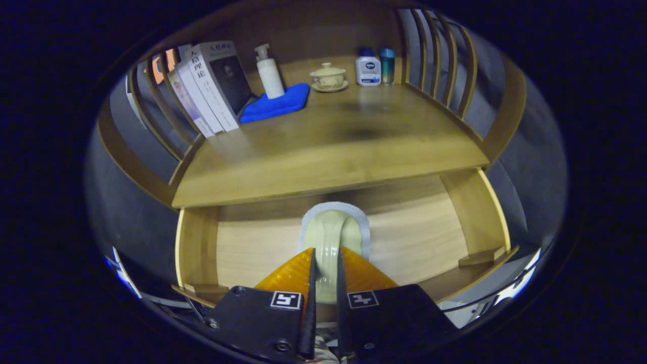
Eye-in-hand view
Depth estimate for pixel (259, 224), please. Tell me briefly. Seen from the camera, pixel (259, 224) lies at a depth of 27.6 centimetres.
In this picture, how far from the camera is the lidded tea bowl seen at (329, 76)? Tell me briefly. The range from the camera to the lidded tea bowl seen at (329, 76) is 27.5 centimetres.
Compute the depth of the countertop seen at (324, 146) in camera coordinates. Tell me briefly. The countertop seen at (324, 146) sits 20.3 centimetres from the camera.
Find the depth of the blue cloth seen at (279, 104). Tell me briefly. The distance from the camera to the blue cloth seen at (279, 104) is 27.7 centimetres.
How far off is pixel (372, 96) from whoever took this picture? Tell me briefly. The range from the camera to pixel (372, 96) is 29.7 centimetres.
